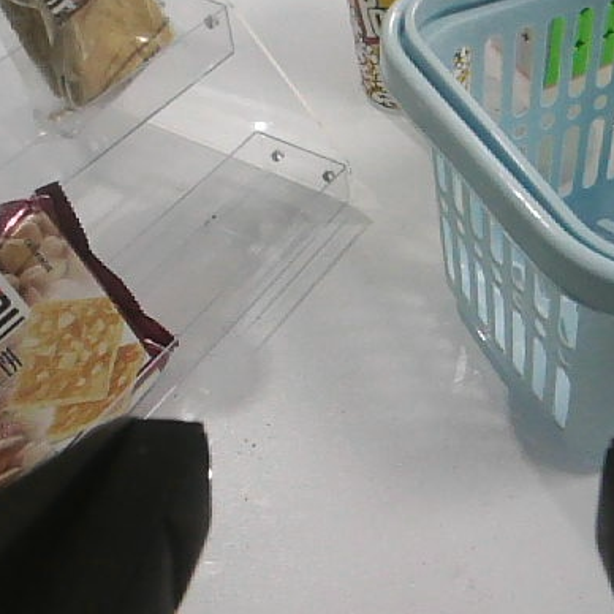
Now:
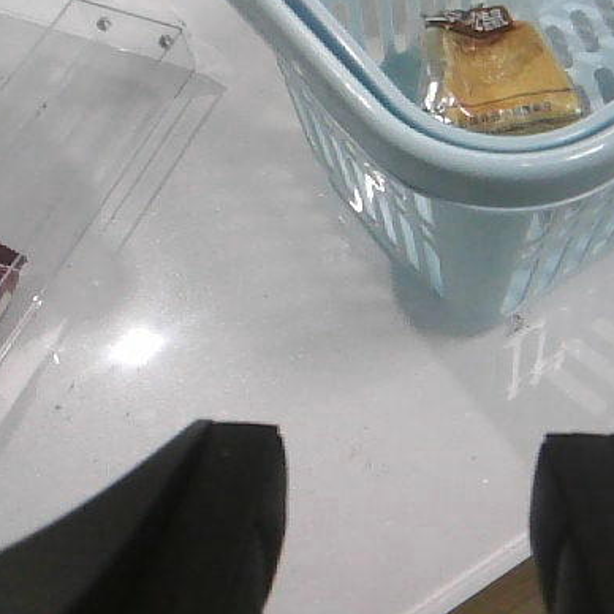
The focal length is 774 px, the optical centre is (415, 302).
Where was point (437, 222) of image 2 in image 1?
[579, 342]
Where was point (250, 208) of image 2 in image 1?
[382, 326]
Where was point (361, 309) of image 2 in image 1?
[477, 432]
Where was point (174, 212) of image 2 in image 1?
[313, 321]
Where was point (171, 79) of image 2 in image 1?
[326, 208]
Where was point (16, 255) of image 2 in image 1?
[172, 338]
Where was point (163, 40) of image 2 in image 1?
[327, 174]
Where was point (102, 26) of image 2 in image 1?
[275, 157]
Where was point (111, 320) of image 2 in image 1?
[242, 409]
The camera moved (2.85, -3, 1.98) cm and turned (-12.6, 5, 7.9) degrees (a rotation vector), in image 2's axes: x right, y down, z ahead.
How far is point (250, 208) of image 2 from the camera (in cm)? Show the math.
In image 1: (382, 326)
Lens distortion: small
Corrected for the turn = (382, 326) rotated by (12.6, -5, -7.9) degrees = (304, 163)
Parallax in x = 304 − 250 = 54 px
Pixels from centre = 304 − 415 = -111 px
Depth = (focal length × move right − pixels from centre × move ahead) ÷ parallax = (774 × 2.85 − (-111) × 1.98) ÷ 54 = (2205.9 − (-219.78)) ÷ 54 = 2425.68 ÷ 54 = 44.9 cm
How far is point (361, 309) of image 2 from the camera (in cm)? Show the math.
In image 1: (477, 432)
Lens distortion: small
Corrected for the turn = (477, 432) rotated by (12.6, -5, -7.9) degrees = (414, 256)
Parallax in x = 414 − 361 = 53 px
Pixels from centre = 414 − 415 = -1 px
Depth = (focal length × move right − pixels from centre × move ahead) ÷ parallax = (774 × 2.85 − (-1) × 1.98) ÷ 53 = (2205.9 − (-1.98)) ÷ 53 = 2207.88 ÷ 53 = 41.7 cm
